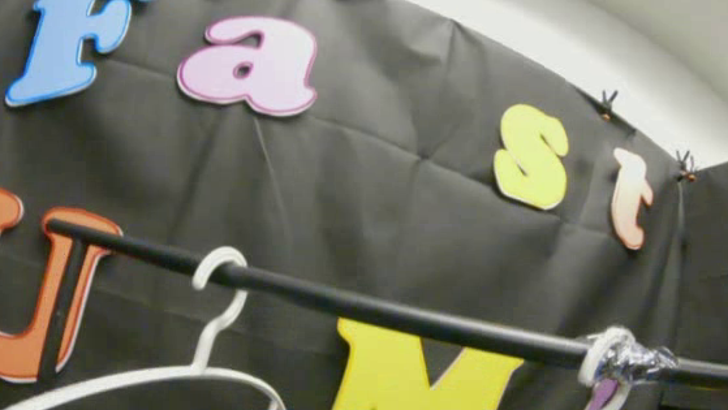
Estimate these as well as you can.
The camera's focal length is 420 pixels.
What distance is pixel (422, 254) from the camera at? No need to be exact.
602mm.
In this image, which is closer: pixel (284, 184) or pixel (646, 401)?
Pixel (284, 184).
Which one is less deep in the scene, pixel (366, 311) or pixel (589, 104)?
Pixel (366, 311).
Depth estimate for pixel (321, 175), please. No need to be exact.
596mm.
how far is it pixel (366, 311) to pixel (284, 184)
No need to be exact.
398mm.
